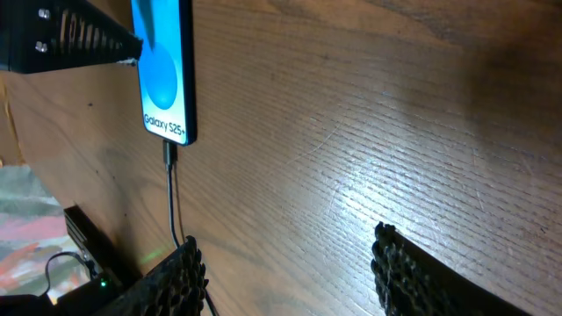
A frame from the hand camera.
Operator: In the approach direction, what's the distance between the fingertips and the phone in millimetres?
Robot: ~171 mm
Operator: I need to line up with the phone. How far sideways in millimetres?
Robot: left: 90 mm
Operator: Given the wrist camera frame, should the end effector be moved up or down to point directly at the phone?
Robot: up
